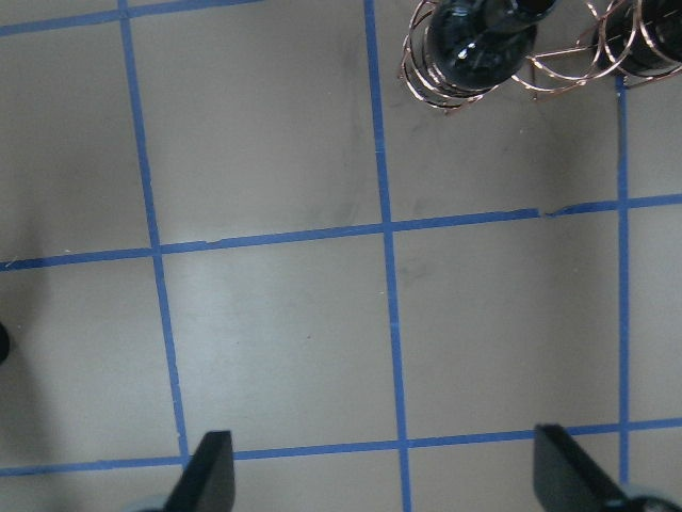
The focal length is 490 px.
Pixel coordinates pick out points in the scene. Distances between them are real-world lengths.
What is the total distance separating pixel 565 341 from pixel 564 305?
0.040m

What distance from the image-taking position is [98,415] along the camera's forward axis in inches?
21.83

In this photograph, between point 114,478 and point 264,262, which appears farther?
point 114,478

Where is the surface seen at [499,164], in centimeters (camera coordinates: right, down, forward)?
(15.4, -8.9, 49.8)

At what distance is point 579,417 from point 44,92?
0.662 m

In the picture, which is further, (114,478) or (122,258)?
(114,478)

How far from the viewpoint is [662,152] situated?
0.490 meters

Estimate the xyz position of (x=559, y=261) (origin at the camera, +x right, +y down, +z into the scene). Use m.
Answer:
(0.220, 0.009, 0.510)

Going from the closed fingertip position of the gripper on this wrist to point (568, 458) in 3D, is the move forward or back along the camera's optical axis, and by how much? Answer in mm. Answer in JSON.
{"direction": "back", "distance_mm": 36}

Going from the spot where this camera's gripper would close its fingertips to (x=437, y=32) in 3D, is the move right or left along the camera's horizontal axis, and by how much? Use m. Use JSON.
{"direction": "right", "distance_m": 0.050}

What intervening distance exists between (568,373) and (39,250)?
1.915ft

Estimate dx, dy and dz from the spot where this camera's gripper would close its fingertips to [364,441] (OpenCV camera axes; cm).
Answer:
(0.9, 14.9, 38.7)

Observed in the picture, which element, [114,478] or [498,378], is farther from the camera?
[114,478]

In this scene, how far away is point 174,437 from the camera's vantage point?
555 millimetres

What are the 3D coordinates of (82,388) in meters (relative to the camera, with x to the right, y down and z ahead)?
(-0.297, 0.152, 0.551)

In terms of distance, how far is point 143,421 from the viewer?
1.816 feet

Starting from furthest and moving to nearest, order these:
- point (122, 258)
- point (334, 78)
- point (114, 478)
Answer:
point (114, 478), point (122, 258), point (334, 78)

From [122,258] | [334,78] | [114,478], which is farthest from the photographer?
[114,478]

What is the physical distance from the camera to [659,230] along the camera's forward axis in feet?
1.647

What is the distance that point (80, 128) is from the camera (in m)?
0.509

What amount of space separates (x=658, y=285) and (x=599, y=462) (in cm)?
20.4

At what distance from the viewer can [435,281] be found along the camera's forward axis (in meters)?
0.518

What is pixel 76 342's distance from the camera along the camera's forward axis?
543 millimetres

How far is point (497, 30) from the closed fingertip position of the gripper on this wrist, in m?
0.245

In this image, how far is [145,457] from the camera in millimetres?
560

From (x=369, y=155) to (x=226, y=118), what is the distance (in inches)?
5.91

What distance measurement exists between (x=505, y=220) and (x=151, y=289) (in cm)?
38.1
